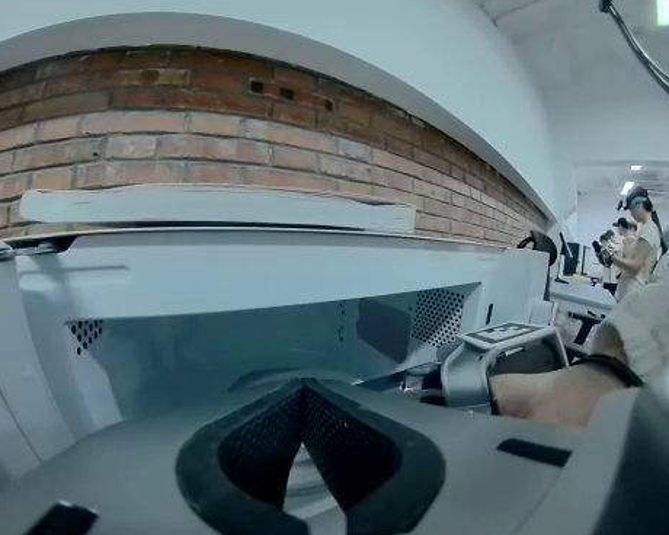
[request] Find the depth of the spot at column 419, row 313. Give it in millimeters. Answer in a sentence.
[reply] The range from the camera to the spot at column 419, row 313 is 256 millimeters.
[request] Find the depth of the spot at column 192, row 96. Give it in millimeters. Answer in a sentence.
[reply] The range from the camera to the spot at column 192, row 96 is 344 millimeters.
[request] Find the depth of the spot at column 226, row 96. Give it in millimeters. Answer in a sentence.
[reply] The range from the camera to the spot at column 226, row 96 is 382 millimeters.
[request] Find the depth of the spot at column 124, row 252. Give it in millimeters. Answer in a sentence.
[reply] The range from the camera to the spot at column 124, row 252 is 56 millimeters.
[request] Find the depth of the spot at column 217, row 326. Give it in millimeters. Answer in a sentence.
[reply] The range from the camera to the spot at column 217, row 326 is 293 millimeters.
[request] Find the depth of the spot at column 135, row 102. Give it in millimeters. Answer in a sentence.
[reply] The range from the camera to the spot at column 135, row 102 is 281 millimeters.
